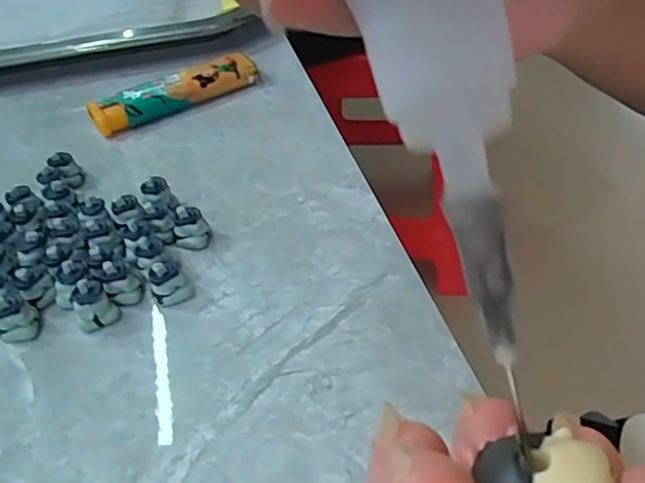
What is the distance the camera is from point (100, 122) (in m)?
0.276

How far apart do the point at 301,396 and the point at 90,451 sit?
5.5 centimetres

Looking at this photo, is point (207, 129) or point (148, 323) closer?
point (148, 323)

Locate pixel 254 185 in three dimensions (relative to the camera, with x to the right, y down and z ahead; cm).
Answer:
(-2.6, -2.1, 24.3)

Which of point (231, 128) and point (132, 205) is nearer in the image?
point (132, 205)

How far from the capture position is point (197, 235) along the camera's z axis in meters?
0.214

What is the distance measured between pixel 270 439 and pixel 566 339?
11.91 inches

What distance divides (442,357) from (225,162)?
0.126 m

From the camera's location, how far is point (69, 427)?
0.548 ft

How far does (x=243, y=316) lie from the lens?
192 millimetres

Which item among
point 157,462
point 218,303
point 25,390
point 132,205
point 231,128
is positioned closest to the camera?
point 157,462

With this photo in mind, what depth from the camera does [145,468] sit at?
0.156 metres

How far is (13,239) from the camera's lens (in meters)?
0.216

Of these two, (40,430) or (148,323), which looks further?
(148,323)

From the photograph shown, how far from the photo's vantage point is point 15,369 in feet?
0.600

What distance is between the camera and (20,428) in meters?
0.168

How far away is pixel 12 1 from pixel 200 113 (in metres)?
0.216

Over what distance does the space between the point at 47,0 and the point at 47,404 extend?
1.094ft

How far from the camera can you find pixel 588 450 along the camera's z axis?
70 millimetres

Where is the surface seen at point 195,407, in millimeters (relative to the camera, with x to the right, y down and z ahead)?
(-34, 44, 168)

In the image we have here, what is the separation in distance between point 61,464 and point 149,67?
22.8 centimetres

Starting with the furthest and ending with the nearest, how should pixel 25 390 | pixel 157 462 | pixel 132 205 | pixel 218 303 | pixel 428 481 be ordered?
pixel 132 205
pixel 218 303
pixel 25 390
pixel 157 462
pixel 428 481

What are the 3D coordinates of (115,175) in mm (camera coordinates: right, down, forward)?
(-83, -27, 255)
